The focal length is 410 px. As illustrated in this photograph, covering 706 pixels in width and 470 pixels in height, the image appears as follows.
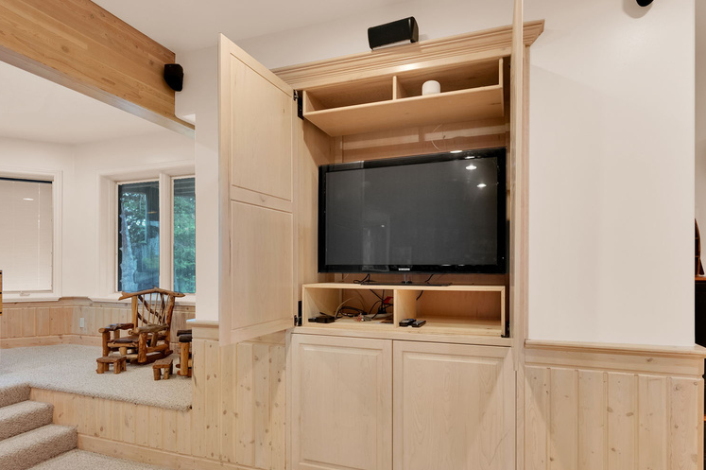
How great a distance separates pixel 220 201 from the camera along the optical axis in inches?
71.1

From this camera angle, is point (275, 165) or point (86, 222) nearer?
point (275, 165)

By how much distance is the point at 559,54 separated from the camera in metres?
1.87

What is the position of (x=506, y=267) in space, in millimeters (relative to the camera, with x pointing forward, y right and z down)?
(1997, 775, 166)

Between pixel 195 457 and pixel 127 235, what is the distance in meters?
3.18

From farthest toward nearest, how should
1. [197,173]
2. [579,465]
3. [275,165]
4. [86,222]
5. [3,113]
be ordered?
[86,222]
[3,113]
[197,173]
[275,165]
[579,465]

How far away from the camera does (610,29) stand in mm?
1800

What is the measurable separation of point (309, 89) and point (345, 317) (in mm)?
1319

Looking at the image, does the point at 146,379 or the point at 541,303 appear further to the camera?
the point at 146,379

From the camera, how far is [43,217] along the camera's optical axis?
16.3ft

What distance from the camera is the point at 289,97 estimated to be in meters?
2.33

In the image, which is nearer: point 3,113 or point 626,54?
point 626,54

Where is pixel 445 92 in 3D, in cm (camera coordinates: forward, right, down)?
(223, 51, -76)

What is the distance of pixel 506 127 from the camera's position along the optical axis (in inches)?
88.2

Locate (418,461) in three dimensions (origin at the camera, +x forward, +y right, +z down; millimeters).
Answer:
(1915, 325, 1117)

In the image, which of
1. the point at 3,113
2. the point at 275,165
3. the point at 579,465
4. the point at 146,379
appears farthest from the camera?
the point at 3,113

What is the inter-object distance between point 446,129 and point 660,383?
1650 millimetres

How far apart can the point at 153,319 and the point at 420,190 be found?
10.9 ft

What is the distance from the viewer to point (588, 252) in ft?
5.79

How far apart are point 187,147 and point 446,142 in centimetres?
299

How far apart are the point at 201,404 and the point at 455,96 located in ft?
7.39

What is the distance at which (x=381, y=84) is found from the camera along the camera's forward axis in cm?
230

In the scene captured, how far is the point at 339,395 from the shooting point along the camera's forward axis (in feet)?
6.89
